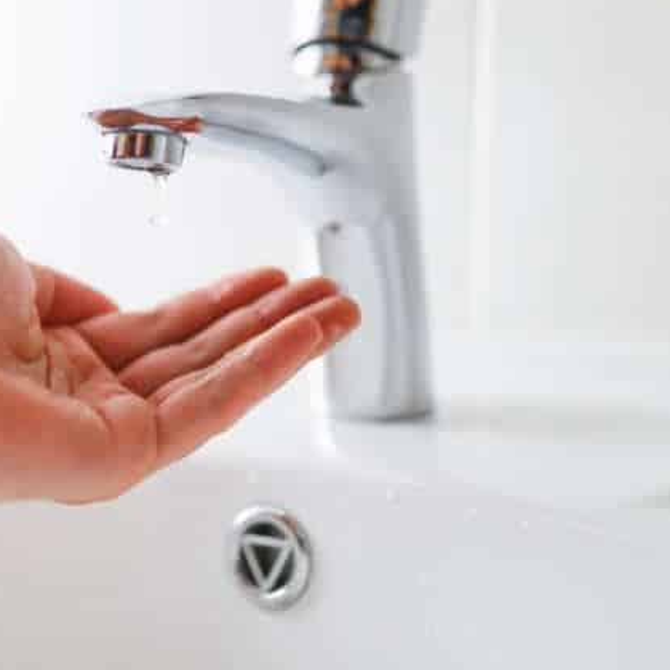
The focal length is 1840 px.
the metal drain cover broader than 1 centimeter yes
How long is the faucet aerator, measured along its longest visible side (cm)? Probably 2.2 centimeters.
